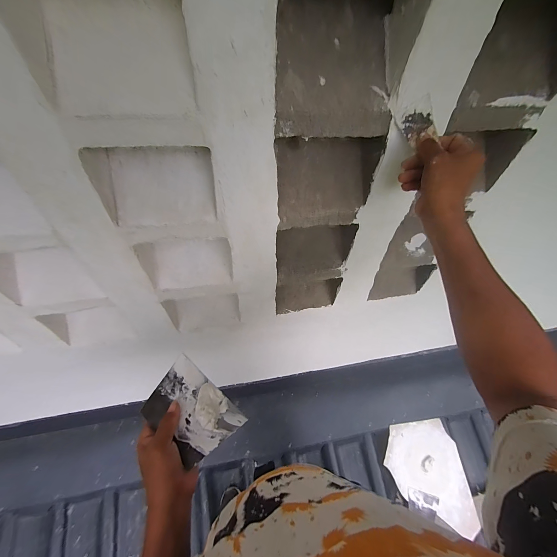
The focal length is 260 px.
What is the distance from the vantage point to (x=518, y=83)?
380 millimetres

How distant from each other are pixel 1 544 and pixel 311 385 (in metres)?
1.50

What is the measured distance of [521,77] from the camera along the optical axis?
1.254 ft

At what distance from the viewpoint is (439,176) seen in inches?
12.64

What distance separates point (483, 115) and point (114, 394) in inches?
61.45

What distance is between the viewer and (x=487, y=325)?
30.8cm

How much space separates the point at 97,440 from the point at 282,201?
1462 millimetres

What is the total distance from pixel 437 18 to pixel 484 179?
1.103ft

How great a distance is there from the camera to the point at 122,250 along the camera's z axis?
0.46 metres

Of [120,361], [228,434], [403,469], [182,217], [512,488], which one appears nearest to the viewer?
[512,488]

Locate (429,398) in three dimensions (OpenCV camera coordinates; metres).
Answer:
(0.814, 0.646, 1.383)

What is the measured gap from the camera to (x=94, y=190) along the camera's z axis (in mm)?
368

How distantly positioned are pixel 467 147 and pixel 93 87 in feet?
1.54

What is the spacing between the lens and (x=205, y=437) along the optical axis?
0.37 m

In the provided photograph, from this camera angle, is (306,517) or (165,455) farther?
(165,455)

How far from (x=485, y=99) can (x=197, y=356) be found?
2.848 ft

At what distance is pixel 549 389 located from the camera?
0.890ft

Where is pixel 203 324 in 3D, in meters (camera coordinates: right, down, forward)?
(-0.203, 0.126, 0.697)

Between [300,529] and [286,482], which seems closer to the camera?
[300,529]

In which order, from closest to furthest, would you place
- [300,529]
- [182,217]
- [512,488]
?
[512,488] < [300,529] < [182,217]

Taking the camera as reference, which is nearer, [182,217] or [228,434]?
[228,434]

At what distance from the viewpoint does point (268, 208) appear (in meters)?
0.44

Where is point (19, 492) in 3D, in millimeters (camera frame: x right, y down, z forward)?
(-1161, 961, 1152)
